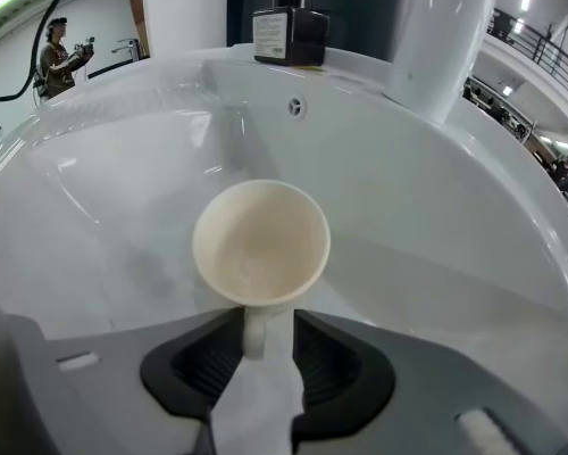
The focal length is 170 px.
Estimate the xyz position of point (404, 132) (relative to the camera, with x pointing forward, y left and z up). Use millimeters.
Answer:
(94, -82, 63)

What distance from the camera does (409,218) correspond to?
4.45 inches

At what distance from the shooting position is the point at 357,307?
0.488 feet

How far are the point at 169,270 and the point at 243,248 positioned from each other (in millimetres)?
95

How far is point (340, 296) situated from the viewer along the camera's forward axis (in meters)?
0.160

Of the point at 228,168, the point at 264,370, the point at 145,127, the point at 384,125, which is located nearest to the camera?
the point at 384,125

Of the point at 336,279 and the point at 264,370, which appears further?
the point at 336,279

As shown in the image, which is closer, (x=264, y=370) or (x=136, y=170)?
(x=264, y=370)

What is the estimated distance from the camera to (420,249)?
0.110 meters

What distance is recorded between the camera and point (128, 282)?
14.1cm

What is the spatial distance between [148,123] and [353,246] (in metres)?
0.283

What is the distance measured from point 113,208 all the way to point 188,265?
154 millimetres

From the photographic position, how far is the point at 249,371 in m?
0.122

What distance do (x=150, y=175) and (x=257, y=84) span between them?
190 millimetres

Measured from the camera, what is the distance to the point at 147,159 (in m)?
0.181

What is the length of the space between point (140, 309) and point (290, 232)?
168 mm

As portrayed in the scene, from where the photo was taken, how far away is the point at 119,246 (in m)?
0.161

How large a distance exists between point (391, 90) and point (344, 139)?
0.054 meters

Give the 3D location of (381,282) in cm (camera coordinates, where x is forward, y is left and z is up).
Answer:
(13.9, -8.7, -4.9)

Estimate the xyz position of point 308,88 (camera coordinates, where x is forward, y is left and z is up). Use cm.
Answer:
(13.6, -2.5, 13.3)

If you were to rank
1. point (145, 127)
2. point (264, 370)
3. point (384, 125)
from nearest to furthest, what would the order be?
point (384, 125)
point (264, 370)
point (145, 127)

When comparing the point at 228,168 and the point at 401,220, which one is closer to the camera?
the point at 401,220

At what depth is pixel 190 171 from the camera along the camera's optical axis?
0.717 feet
